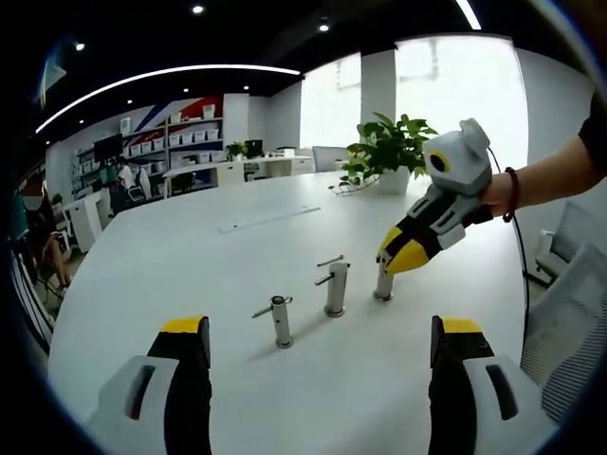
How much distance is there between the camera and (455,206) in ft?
0.597

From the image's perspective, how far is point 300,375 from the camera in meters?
0.149

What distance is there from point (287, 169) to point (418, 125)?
2.917 m

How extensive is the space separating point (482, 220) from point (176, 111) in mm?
5826

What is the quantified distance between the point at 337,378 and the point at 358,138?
3363mm

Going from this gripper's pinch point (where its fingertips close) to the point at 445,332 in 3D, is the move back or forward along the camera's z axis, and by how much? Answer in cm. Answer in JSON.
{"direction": "back", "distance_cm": 4.1}

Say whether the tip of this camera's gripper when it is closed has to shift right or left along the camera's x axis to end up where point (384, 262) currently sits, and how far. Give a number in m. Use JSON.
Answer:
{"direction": "right", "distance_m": 0.076}

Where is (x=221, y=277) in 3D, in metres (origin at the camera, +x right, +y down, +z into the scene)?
(-0.145, 0.072, 0.281)

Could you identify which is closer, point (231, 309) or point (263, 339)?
point (263, 339)

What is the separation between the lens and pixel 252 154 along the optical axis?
11.369ft

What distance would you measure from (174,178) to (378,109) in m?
3.601

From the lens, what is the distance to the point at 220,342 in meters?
0.174

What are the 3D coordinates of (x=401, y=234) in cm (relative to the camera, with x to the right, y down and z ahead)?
(10.0, 0.4, 21.9)

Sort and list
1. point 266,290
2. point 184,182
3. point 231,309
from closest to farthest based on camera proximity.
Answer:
point 231,309 → point 266,290 → point 184,182

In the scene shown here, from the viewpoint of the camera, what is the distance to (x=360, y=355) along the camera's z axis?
16.9cm

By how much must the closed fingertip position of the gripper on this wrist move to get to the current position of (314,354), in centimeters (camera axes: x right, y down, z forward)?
(-0.4, 6.4, 5.8)

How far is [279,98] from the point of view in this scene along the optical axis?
14.756 feet

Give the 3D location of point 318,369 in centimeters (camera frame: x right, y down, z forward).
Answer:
(0.3, 13.0, 15.7)

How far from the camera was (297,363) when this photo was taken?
6.36 inches

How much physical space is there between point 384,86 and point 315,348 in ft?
10.169

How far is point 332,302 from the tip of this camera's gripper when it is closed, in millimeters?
104

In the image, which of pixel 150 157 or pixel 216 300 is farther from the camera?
pixel 150 157

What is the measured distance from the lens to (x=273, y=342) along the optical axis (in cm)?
18.4

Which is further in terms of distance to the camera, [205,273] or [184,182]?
[184,182]

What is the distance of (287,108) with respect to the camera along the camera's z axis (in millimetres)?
4320

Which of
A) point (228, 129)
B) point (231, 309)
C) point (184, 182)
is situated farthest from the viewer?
point (228, 129)

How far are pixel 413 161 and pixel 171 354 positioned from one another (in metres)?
0.845
